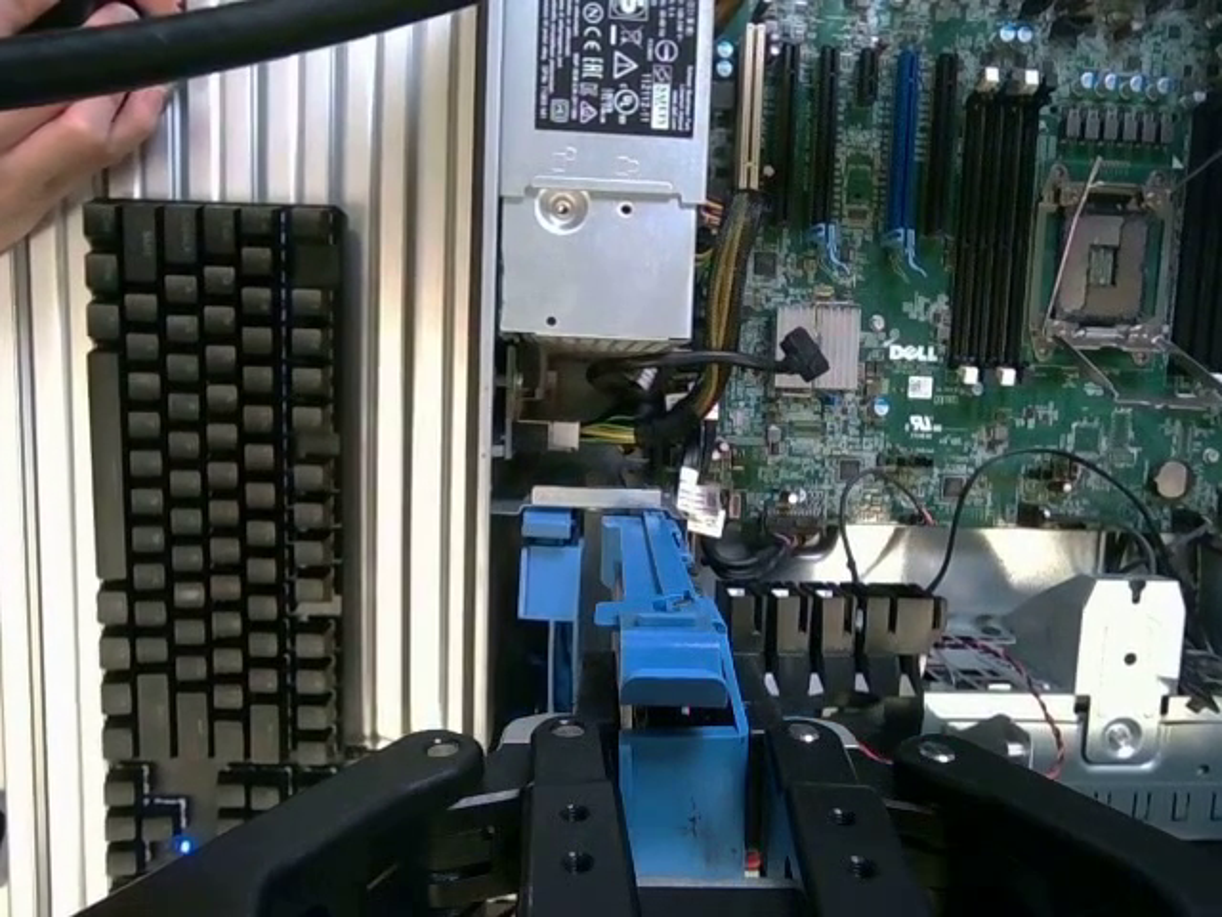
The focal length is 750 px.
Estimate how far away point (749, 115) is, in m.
0.37
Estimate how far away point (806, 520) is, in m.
0.41
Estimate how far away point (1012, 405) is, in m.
0.41
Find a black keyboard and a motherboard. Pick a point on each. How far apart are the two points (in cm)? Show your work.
Black keyboard: at (214, 310), depth ≈ 36.7 cm
Motherboard: at (990, 239), depth ≈ 39.3 cm
Difference in the image plane ≈ 39.7 cm
Depth difference = 39.3 − 36.7 = 2.6 cm
Distance = √(difference in the image plane² + depth difference²) = √(39.7² + 2.6²) = 39.8 cm
